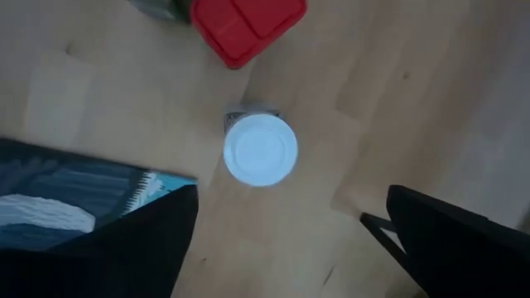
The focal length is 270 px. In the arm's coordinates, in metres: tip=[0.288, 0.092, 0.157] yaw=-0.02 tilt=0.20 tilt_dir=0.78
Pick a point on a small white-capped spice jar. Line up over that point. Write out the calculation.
Small white-capped spice jar: pixel (260, 149)
Spot straight below the gripper: (271, 162)
Error right in the image: about -0.007 m
Error up in the image: about 0.008 m
Image right, in the arm's axes = (cos(yaw), sin(yaw)) = (cos(-0.02), sin(-0.02)) = (1.000, -0.020)
Image up, in the arm's axes = (-sin(yaw), cos(yaw)) = (0.020, 1.000)
Move = error right * image right + error up * image up = -0.007 * (1.000, -0.020) + 0.008 * (0.020, 1.000) = (-0.007, 0.008) m
Target = tip + move = (0.288, 0.092) + (-0.007, 0.008) = (0.281, 0.100) m
Distance to move = sqrt((-0.007)^2 + 0.008^2) = 0.011 m
Lined up before the move (within 0.02 m)? 0.011 < 0.02, so yes
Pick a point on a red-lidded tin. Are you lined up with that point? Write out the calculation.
Red-lidded tin: pixel (247, 30)
Spot straight below the gripper: (271, 162)
Error right in the image: about -0.013 m
Error up in the image: about 0.078 m
Image right, in the arm's axes = (cos(yaw), sin(yaw)) = (cos(-0.02), sin(-0.02)) = (1.000, -0.020)
Image up, in the arm's axes = (-sin(yaw), cos(yaw)) = (0.020, 1.000)
Move = error right * image right + error up * image up = -0.013 * (1.000, -0.020) + 0.078 * (0.020, 1.000) = (-0.011, 0.078) m
Target = tip + move = (0.288, 0.092) + (-0.011, 0.078) = (0.277, 0.170) m
Distance to move = sqrt((-0.011)^2 + 0.078^2) = 0.079 m
Lined up (within 0.02 m)? 0.079 >= 0.02, so no
